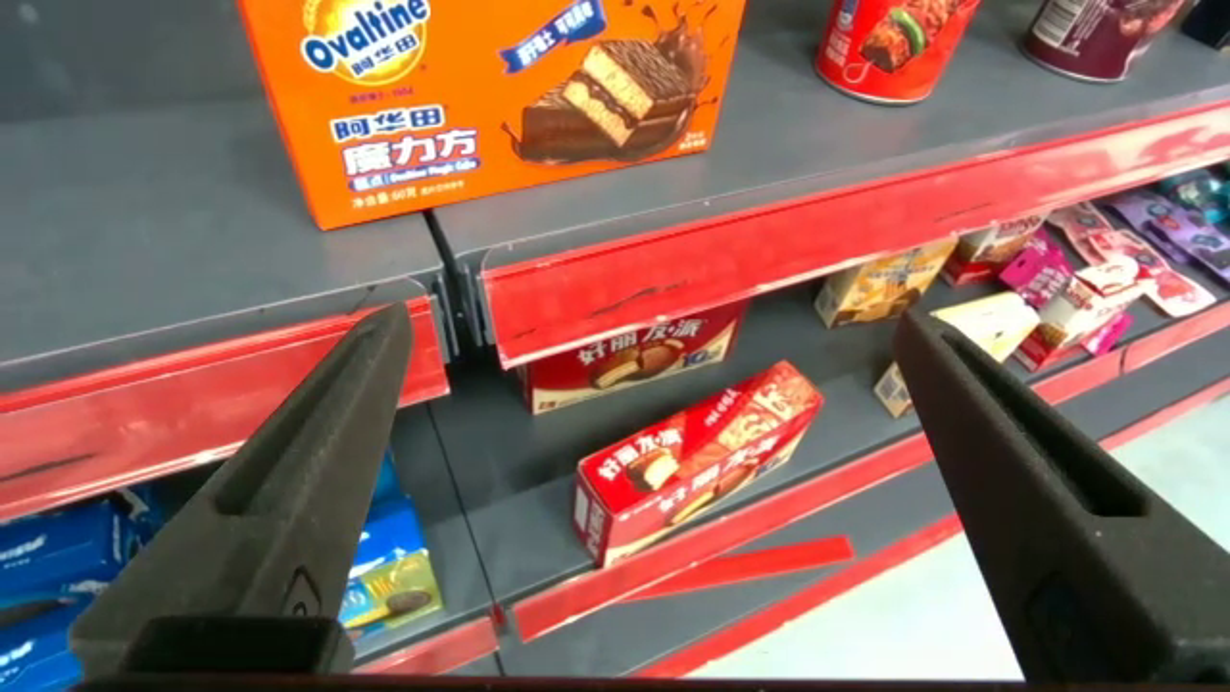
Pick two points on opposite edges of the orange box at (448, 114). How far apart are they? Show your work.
Real size ≈ 17.5 cm
Endpoints: (275, 114), (717, 114)
Size in pixels = 717 − 275 = 442 px
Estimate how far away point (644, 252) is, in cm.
25.9
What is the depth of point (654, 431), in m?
0.551
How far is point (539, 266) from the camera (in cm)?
24.3
